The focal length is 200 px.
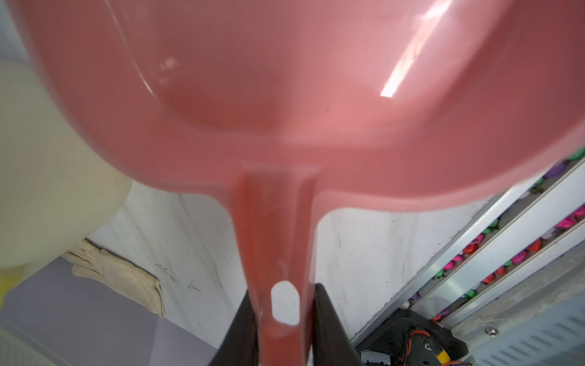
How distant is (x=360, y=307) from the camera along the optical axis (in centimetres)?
23.5

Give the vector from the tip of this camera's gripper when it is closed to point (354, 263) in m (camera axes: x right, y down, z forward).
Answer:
(0.069, 0.028, 0.114)

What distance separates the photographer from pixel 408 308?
0.761 feet

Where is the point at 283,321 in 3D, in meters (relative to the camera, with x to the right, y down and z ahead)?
(-0.001, 0.045, 0.071)

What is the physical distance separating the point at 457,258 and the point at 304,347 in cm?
18.2

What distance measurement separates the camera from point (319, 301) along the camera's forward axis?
0.069 metres

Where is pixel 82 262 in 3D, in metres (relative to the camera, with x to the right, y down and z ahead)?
(-0.416, 0.155, 0.418)

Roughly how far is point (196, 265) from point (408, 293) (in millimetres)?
279

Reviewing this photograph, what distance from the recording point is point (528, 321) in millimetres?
172

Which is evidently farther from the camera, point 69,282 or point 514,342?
point 69,282

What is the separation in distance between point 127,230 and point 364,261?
0.354 metres

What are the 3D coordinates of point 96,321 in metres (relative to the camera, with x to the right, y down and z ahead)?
(-0.408, 0.283, 0.441)

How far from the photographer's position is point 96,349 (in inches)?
16.20

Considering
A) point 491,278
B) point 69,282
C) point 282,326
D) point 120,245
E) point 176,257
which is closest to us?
point 282,326

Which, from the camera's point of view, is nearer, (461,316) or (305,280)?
(305,280)

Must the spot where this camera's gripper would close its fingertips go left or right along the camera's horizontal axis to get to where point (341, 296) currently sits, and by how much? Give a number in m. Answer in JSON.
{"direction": "right", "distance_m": 0.063}

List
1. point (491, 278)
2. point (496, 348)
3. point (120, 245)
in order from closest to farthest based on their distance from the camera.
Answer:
point (491, 278)
point (496, 348)
point (120, 245)

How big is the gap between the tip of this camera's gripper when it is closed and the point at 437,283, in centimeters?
17.7

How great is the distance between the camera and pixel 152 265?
35.6 centimetres

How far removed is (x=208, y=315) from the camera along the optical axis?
0.372 metres

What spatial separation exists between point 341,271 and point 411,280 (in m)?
0.066

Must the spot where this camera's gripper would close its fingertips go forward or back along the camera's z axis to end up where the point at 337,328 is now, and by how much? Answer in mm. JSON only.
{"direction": "back", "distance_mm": 33}

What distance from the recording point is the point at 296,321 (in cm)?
7.1

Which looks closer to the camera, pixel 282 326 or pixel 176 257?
pixel 282 326

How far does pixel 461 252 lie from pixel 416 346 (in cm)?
11.5

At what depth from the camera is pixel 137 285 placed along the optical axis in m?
0.391

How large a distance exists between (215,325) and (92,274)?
29.1cm
